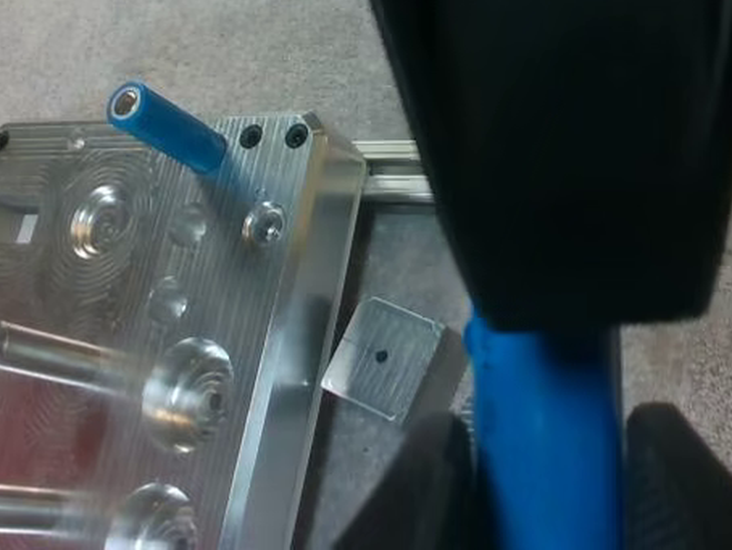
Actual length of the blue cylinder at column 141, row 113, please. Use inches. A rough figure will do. 2
